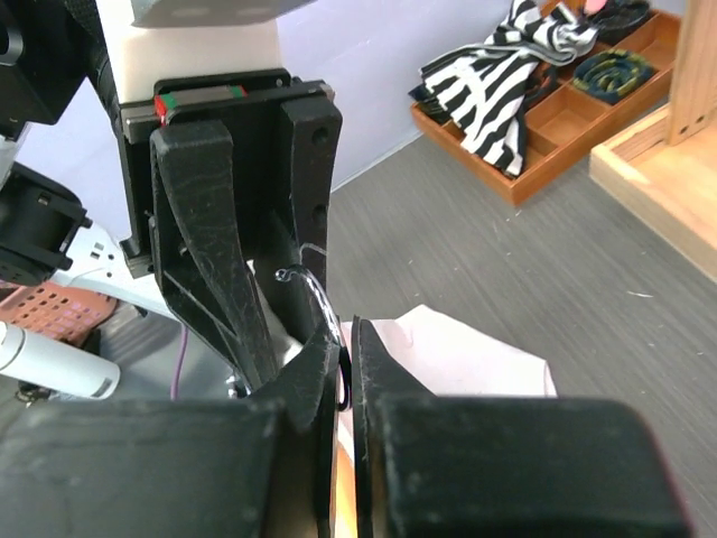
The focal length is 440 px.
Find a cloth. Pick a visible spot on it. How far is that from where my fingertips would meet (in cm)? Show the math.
Where the fingertips would meet: pixel (346, 326), depth ≈ 14.9 cm
Cloth: pixel (613, 73), depth ≈ 61.5 cm
Forward = object depth - fingertip depth = 61.5 - 14.9 = 46.6 cm
Right of the fingertips ≈ 37.1 cm
Down from the fingertips ≈ -30.1 cm
Straight-line distance = sqrt(forward^2 + right^2 + down^2) = sqrt(46.6^2 + 37.1^2 + (-30.1)^2) = 66.7 cm
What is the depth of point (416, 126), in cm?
78.6
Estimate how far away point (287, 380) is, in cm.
9.1
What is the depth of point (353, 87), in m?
0.72
